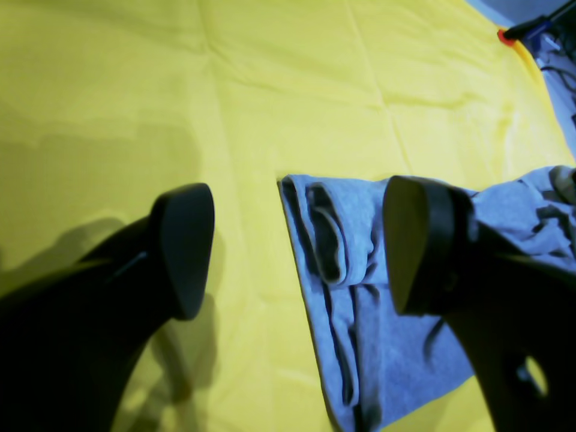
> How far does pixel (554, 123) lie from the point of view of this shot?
Looks like 761 mm.
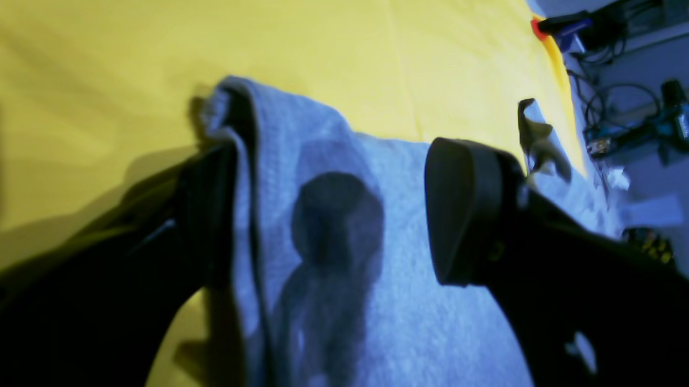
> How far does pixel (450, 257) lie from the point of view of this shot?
Looks like 85 mm.
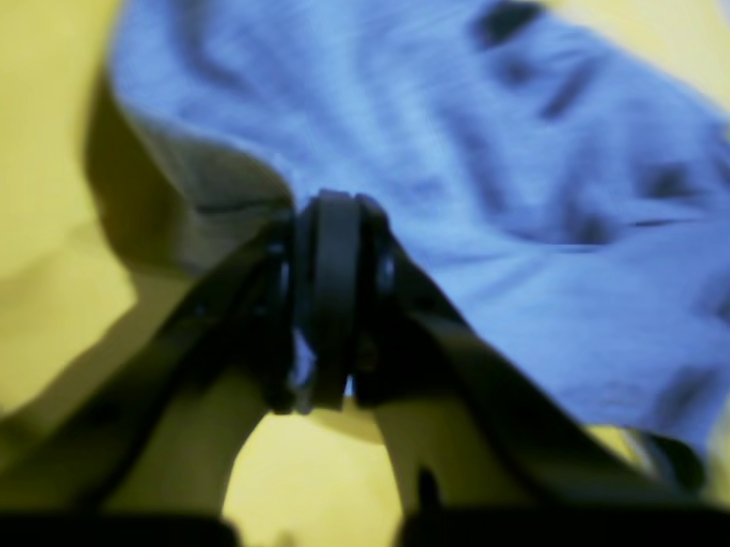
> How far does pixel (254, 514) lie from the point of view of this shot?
Looks like 177 mm.
